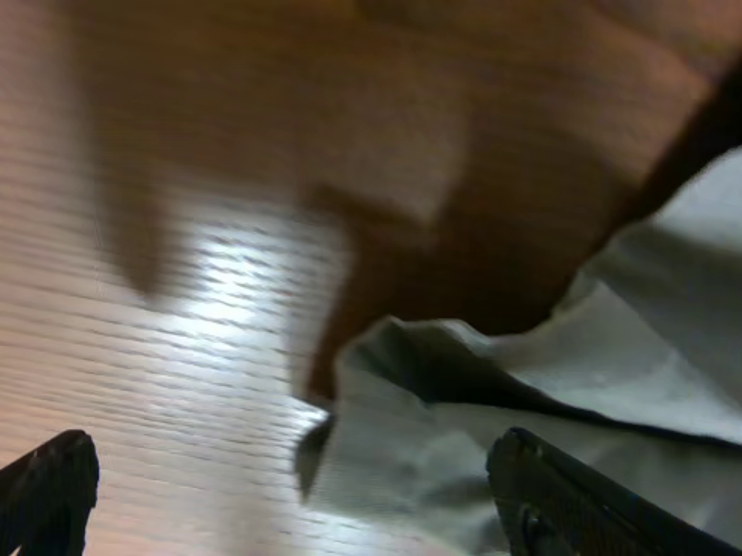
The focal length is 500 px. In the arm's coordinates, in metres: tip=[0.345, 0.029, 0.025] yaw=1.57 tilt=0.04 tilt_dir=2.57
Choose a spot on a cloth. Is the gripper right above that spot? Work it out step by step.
Cloth: at (654, 354)
Going straight down, the gripper lands at: (290, 352)
Offset right in the image ≈ 0.088 m
Offset up in the image ≈ 0.004 m
Image right, in the arm's axes = (cos(yaw), sin(yaw)) = (cos(1.57), sin(1.57)) = (0.001, 1.000)
Image up, in the arm's axes = (-sin(yaw), cos(yaw)) = (-1.000, 0.001)
Move = offset right * image right + offset up * image up = 0.088 * (0.001, 1.000) + 0.004 * (-1.000, 0.001) = (-0.004, 0.088) m
Goal = tip + move = (0.345, 0.029) + (-0.004, 0.088) = (0.341, 0.117) m
Length of the move = sqrt((-0.004)^2 + 0.088^2) = 0.088 m
Lined up (within 0.02 m)? 0.088 >= 0.02, so no
